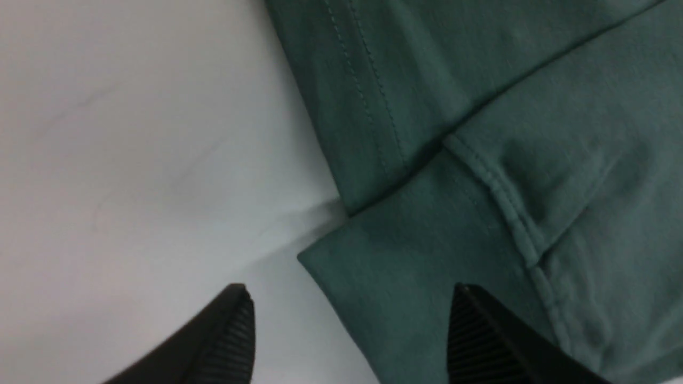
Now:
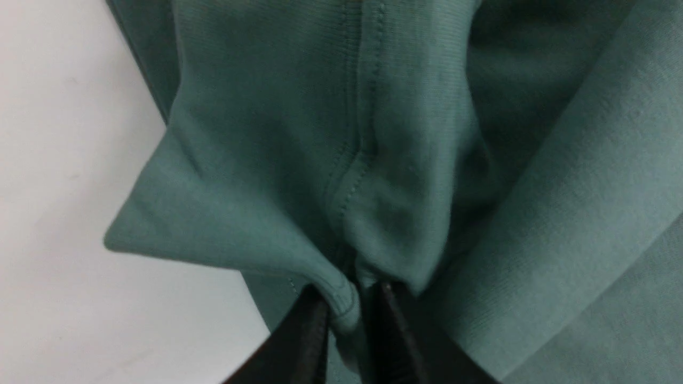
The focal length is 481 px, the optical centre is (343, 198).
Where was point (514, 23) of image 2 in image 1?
out of view
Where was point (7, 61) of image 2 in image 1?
out of view
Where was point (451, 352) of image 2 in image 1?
on the gripper
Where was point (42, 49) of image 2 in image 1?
out of view
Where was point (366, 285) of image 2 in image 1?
moved
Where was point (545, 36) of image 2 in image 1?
out of view
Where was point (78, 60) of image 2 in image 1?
out of view
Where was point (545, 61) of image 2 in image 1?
out of view
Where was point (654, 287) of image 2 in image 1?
out of view
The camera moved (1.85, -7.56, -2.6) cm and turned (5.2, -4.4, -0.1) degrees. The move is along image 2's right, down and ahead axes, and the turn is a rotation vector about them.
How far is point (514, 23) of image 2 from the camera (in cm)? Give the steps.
Match in image 1: out of view, so can't triangulate
Estimated depth ≈ 14.1 cm
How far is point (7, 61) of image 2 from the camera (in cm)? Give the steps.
Match in image 1: out of view, so can't triangulate
Estimated depth ≈ 15.4 cm
